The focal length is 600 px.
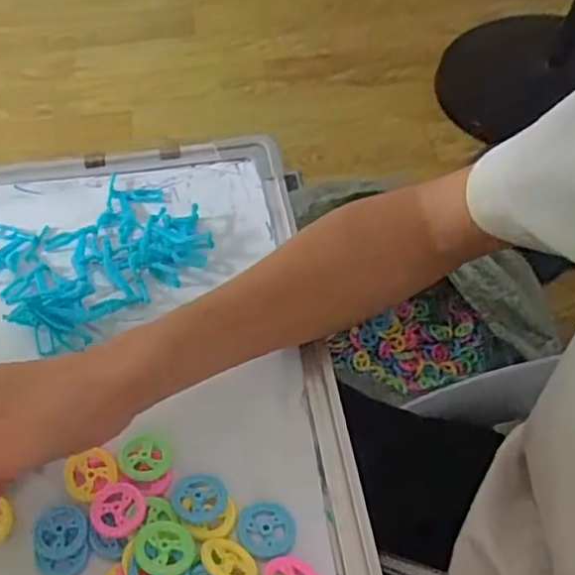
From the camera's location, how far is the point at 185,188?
47.0 centimetres

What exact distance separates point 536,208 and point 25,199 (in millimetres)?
343

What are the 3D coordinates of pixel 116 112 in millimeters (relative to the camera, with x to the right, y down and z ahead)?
(-381, -379, 1319)

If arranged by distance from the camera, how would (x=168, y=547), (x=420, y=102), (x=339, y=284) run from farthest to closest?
(x=420, y=102)
(x=339, y=284)
(x=168, y=547)

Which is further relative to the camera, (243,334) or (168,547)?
(243,334)

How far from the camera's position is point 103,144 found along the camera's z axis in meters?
1.342

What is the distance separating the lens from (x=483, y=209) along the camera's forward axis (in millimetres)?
361

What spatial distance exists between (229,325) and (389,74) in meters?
1.264

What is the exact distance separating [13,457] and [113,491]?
0.078 metres

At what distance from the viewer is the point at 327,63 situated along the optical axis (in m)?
1.455

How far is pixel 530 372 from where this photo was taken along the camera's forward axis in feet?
1.733

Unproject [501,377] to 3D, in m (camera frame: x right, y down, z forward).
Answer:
(0.168, 0.077, 0.535)

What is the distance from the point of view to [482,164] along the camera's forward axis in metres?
0.372

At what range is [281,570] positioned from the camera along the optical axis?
289 millimetres

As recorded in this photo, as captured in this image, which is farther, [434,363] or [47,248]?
[434,363]

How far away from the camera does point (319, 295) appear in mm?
348

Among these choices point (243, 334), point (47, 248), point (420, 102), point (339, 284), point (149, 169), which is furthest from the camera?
point (420, 102)

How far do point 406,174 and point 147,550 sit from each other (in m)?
1.091

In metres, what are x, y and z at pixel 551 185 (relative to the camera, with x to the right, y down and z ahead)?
(0.124, -0.047, 0.339)

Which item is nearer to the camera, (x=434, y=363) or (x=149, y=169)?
(x=149, y=169)

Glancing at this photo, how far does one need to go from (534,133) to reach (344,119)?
1.042 metres

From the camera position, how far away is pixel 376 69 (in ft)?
4.781

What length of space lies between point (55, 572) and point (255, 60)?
1.314 metres
